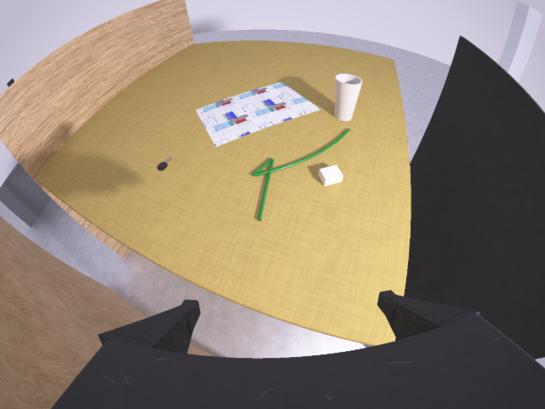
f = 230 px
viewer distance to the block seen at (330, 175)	41.7 cm.
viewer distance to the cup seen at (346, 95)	47.8 cm.
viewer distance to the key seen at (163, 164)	48.8 cm.
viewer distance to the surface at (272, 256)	35.4 cm.
